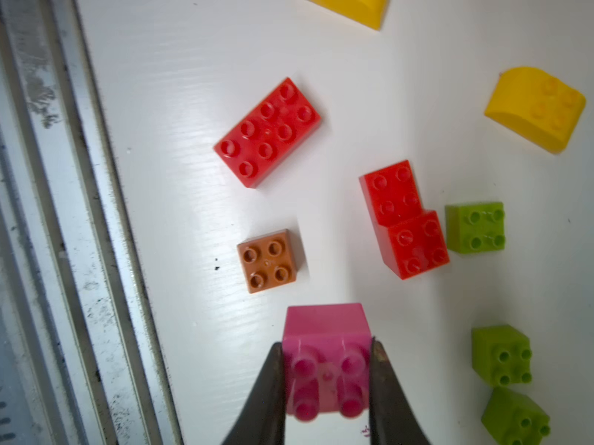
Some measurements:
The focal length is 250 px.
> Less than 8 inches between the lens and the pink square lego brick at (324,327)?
yes
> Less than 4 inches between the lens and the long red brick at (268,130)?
no
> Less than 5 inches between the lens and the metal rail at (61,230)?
no
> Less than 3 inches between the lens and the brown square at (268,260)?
no
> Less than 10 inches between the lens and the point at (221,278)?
yes
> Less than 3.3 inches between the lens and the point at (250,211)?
no
